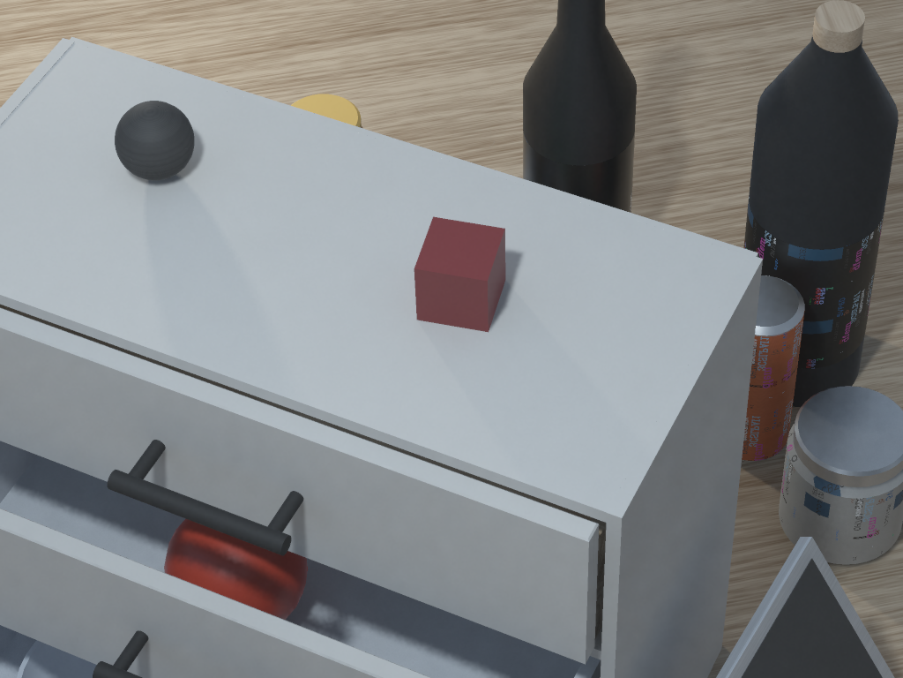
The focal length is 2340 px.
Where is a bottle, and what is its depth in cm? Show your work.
Location: (824, 191)
Opposite edges: (748, 192), (882, 213)
Size in pixels = √((882 - 748)² + (213 - 192)²) = 136 px
True size ≈ 8.6 cm
Depth = focal length × true size / size in pixels = 2340 × 8.6 / 136 = 148.0 cm
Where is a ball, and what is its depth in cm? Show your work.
Location: (154, 140)
Opposite edges: (126, 112), (182, 168)
Size in pixels = √((182 - 126)² + (168 - 112)²) = 79 px
True size ≈ 4.1 cm
Depth = focal length × true size / size in pixels = 2340 × 4.1 / 79 = 121.4 cm
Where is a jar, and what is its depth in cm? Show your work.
Location: (845, 474)
Opposite edges: (840, 387), (840, 563)
Size in pixels = 563 - 387 = 176 px
True size ≈ 11.5 cm
Depth = focal length × true size / size in pixels = 2340 × 11.5 / 176 = 152.9 cm
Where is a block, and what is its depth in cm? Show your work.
Location: (460, 274)
Opposite edges: (451, 325), (468, 223)
Size in pixels = √((468 - 451)² + (325 - 223)²) = 103 px
True size ≈ 5.2 cm
Depth = focal length × true size / size in pixels = 2340 × 5.2 / 103 = 118.1 cm
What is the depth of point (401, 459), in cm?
114.7
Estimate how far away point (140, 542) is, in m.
1.39
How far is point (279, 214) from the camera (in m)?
1.25
